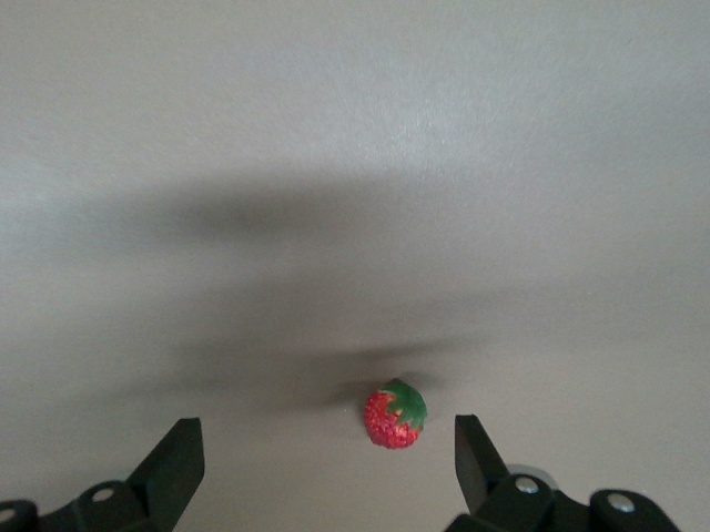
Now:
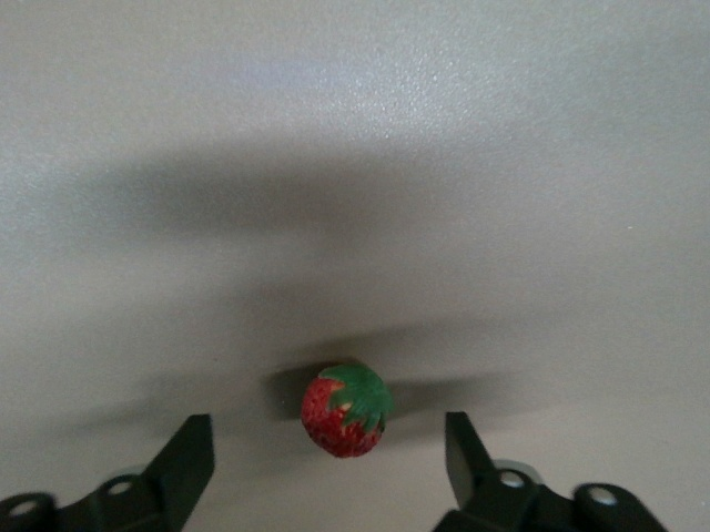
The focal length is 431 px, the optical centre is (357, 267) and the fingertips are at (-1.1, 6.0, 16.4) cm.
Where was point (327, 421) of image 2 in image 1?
[385, 423]
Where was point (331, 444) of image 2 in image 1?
[386, 439]
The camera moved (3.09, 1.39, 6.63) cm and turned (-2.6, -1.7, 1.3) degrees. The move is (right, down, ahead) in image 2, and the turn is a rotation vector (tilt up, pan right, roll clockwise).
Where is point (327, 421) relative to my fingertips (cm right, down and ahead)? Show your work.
Same point in image 1: (385, 423)
Lens distortion: small
With the camera's turn undone = (385, 423) rotated by (2.6, 1.7, -1.3) degrees = (401, 401)
Shift in x = 401 - 327 = 74 px
Pixels from centre = 401 - 357 = 44 px
Depth = (focal length × move right - pixels from centre × move ahead) / shift = (431 × 3.09 - 44 × 6.63) / 74 = (1331.79 - 291.72) / 74 = 1040.07 / 74 = 14.1 cm
Right of the camera = (x - centre x) × depth / focal length = (327 - 357) × 14.1 / 431 = -1.0 cm
Down from the camera = (y - centre y) × depth / focal length = (421 - 267) × 14.1 / 431 = 5.0 cm
Offset = (right, down, depth) - fingertips = (-1.0, 5.0, 14.1) - (-1.1, 6.0, 16.4) = (0.1, -1.0, -2.3) cm
Between the fingers? maybe
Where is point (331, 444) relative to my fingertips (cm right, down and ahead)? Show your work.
Same point in image 1: (386, 439)
Lens distortion: small
With the camera's turn undone = (386, 439) rotated by (2.6, 1.7, -1.3) degrees = (402, 416)
Shift in x = 402 - 331 = 71 px
Pixels from centre = 402 - 357 = 45 px
Depth = (focal length × move right - pixels from centre × move ahead) / shift = (431 × 3.09 - 45 × 6.63) / 71 = (1331.79 - 298.35) / 71 = 1033.44 / 71 = 14.6 cm
Right of the camera = (x - centre x) × depth / focal length = (331 - 357) × 14.6 / 431 = -0.9 cm
Down from the camera = (y - centre y) × depth / focal length = (444 - 267) × 14.6 / 431 = 6.0 cm
Offset = (right, down, depth) - fingertips = (-0.9, 6.0, 14.6) - (-1.1, 6.0, 16.4) = (0.2, 0.0, -1.8) cm
Between the fingers? yes
